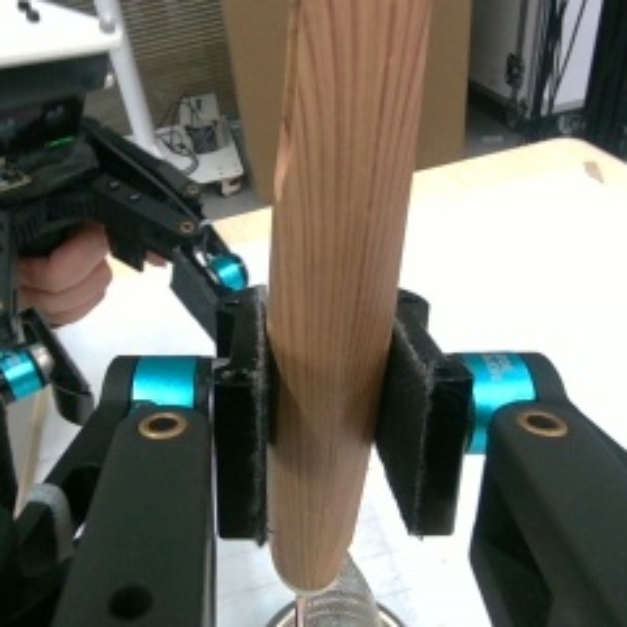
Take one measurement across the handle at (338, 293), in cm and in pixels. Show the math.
Real size ≈ 1.8 cm
Edges: (270, 286), (395, 299)
Size in the image = √((395 − 270)² + (299 − 286)²) = 126 px
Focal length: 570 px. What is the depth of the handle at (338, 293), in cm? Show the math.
Depth = focal length × real size ÷ size in the image = 570 × 1.8 ÷ 126 = 8.1 cm
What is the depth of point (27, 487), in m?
0.353
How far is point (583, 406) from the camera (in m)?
0.329
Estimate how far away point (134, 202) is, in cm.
22.7
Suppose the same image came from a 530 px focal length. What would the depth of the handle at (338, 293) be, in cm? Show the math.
Depth = focal length × real size ÷ size in the image = 530 × 1.8 ÷ 126 = 7.6 cm
